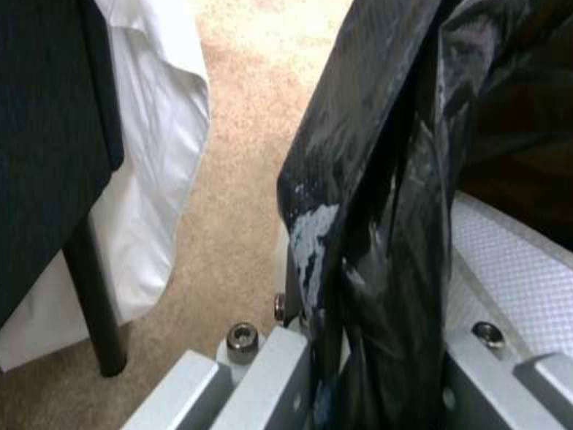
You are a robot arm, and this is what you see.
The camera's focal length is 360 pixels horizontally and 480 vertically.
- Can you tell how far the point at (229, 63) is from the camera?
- 729 millimetres.
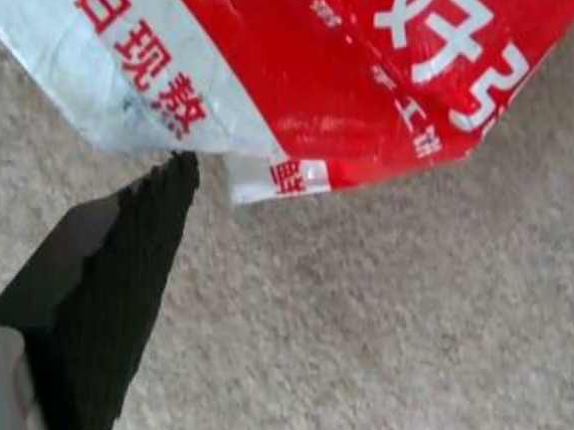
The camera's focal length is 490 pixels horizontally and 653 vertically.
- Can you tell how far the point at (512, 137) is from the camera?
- 129 millimetres.
